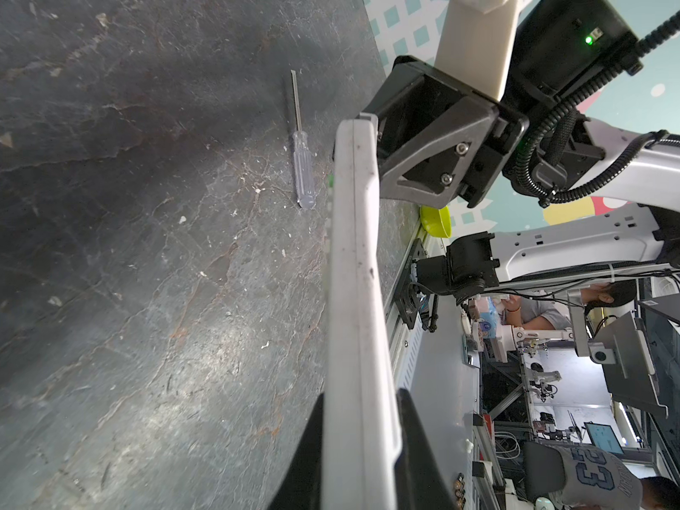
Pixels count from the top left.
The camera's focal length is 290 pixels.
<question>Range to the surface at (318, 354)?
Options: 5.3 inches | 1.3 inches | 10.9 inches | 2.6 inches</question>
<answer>10.9 inches</answer>
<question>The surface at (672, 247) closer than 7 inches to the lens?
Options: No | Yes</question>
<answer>No</answer>
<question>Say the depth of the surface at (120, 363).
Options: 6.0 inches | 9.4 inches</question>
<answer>6.0 inches</answer>
